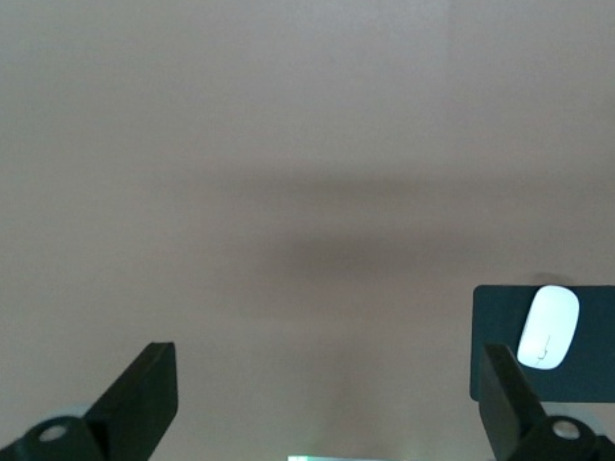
Quick question, how long is the mouse? Give it in inches. Digits only.
4.3

Width of the mouse please. Give it in inches. Digits only.
2.3

Let me know the depth of the mouse. Give it in inches. Digits only.
24.5

